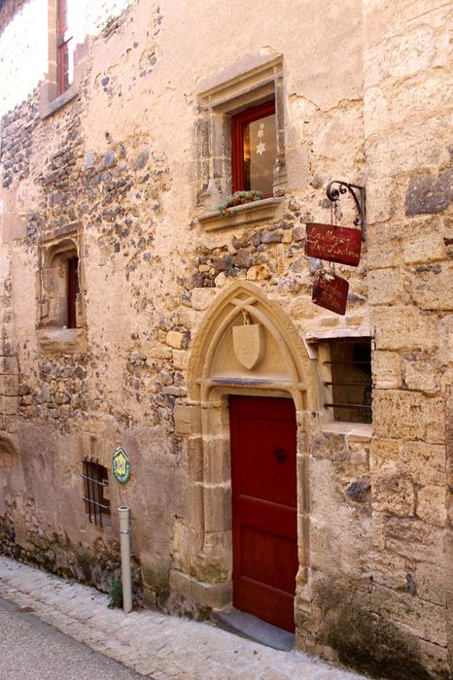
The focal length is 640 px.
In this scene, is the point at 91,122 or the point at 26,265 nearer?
the point at 91,122

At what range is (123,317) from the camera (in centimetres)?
610

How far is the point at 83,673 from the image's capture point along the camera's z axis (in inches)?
178

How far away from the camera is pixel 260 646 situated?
15.4 feet

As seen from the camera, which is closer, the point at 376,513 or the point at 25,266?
the point at 376,513

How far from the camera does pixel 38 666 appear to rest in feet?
15.2

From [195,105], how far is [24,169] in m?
3.31

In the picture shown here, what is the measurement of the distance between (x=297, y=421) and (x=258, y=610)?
1.73 metres

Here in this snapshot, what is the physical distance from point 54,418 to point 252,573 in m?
3.13

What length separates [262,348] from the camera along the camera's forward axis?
4828 mm

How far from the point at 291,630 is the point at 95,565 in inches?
99.6

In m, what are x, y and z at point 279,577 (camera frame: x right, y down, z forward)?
(0.41, 1.83, 4.97)

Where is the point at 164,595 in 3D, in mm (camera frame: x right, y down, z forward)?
(-541, 2246, 5652)

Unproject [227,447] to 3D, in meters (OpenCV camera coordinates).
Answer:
(0.01, 0.89, 5.34)

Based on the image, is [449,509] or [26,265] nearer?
[449,509]

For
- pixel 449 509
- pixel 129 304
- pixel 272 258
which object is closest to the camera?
pixel 449 509

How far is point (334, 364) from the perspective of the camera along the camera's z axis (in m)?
4.43

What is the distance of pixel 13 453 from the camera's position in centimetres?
805

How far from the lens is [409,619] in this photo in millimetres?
3752

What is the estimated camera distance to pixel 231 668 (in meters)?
4.48

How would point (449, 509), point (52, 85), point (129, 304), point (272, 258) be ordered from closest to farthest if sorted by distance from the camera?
point (449, 509) → point (272, 258) → point (129, 304) → point (52, 85)

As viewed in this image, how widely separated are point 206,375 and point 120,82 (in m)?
2.99

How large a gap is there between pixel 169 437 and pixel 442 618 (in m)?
2.72
